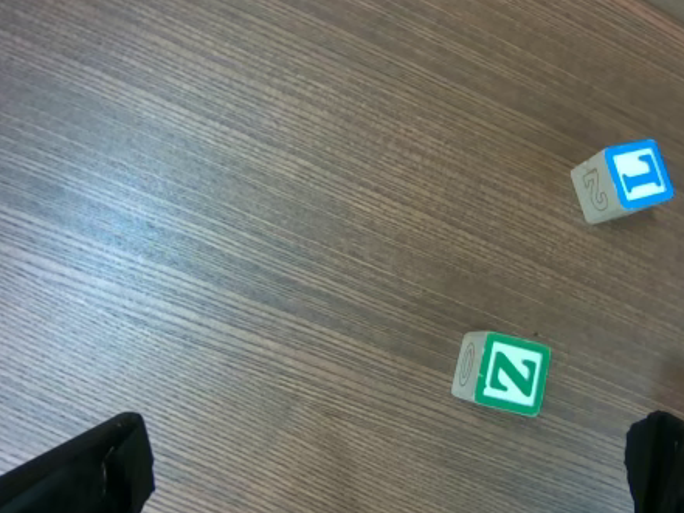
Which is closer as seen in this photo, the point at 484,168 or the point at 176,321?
the point at 176,321

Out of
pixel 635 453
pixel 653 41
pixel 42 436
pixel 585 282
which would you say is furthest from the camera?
pixel 653 41

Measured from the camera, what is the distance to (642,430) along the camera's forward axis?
0.091m

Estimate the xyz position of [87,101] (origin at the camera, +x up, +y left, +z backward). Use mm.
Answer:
(71, 115, -244)

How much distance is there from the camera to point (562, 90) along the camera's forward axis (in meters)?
0.266

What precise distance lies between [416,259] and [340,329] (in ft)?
0.162

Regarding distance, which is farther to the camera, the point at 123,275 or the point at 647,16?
the point at 647,16

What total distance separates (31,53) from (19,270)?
10.1 cm

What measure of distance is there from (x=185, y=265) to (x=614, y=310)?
211 mm

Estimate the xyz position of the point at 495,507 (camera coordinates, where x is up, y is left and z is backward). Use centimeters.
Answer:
(-11.6, -7.1, -22.3)

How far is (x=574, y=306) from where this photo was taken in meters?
0.244

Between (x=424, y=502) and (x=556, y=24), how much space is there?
0.862 ft

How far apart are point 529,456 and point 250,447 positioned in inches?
5.05

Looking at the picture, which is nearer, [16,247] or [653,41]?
[16,247]

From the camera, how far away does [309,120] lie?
251 mm

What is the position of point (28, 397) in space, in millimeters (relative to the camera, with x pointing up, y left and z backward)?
(-57, 126, -217)

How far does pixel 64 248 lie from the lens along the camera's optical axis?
230 mm

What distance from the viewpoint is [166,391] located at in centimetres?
22.2

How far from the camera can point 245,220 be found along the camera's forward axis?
9.38 inches

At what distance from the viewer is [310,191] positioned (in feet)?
0.801

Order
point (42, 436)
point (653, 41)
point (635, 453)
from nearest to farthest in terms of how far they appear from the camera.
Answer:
point (635, 453) < point (42, 436) < point (653, 41)

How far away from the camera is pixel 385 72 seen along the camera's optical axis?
26.0 cm

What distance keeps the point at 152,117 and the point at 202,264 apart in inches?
2.91
